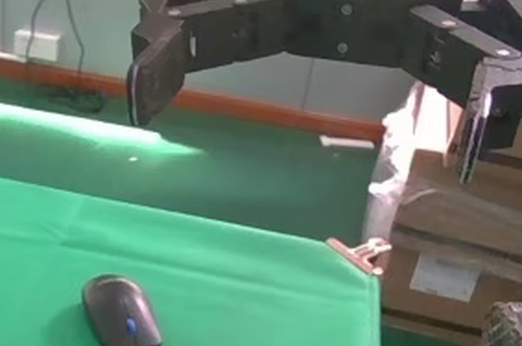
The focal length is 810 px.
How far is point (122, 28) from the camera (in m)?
2.985
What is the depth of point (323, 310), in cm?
79.0
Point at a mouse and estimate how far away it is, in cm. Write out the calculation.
Pixel: (124, 317)
Opposite edges: (93, 329), (150, 306)
Span in the image = √((150 - 93)² + (329 - 306)²) = 61 px
Real span ≈ 5.5 cm
Distance = focal length · real span / span in the image = 810 · 5.5 / 61 = 73.0 cm
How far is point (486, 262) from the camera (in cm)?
182.7
